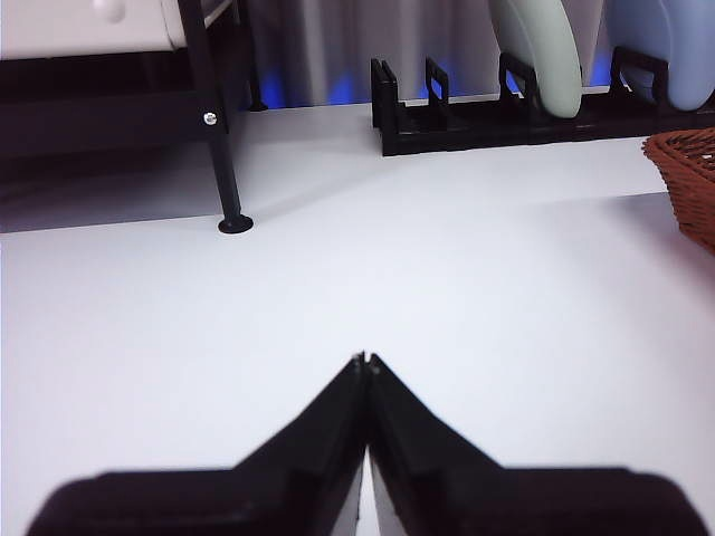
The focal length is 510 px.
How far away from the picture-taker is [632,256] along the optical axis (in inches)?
14.31

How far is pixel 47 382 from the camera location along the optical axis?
28.0cm

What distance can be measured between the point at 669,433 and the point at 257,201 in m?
0.358

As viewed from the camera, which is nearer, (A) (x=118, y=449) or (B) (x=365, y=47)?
(A) (x=118, y=449)

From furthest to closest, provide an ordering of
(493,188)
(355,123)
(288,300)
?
(355,123), (493,188), (288,300)

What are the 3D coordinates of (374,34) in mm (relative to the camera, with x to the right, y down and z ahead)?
(12, -329, 713)

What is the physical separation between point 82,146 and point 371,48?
18.87 inches

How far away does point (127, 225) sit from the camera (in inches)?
17.09

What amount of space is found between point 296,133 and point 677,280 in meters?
0.445

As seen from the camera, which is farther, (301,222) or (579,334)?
(301,222)

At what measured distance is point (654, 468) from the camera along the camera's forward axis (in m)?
0.222

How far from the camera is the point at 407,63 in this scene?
0.737 metres

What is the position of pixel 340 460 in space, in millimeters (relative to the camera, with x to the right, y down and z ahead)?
(-4, 33, 88)

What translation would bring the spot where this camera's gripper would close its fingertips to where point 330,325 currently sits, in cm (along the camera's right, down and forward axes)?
(-2.2, 0.8, 18.0)

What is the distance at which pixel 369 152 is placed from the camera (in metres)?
0.559

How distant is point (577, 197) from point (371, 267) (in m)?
0.207

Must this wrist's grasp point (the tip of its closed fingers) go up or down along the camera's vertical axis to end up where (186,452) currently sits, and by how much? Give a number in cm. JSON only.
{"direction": "down", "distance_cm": 5.9}

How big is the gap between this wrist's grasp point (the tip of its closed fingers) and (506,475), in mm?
78

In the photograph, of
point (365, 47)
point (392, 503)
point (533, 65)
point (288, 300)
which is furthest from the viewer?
point (365, 47)

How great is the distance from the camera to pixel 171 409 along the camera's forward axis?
26.1 centimetres

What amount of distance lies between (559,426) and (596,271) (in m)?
0.144

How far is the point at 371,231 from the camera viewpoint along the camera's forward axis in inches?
16.11

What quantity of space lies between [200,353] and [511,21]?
1.522 ft

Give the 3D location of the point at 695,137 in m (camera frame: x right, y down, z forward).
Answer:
(0.245, -0.098, 0.379)

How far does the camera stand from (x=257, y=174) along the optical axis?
1.700ft

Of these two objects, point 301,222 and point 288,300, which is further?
point 301,222

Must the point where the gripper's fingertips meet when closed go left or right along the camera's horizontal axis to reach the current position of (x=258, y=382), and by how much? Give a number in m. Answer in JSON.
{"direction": "left", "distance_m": 0.058}
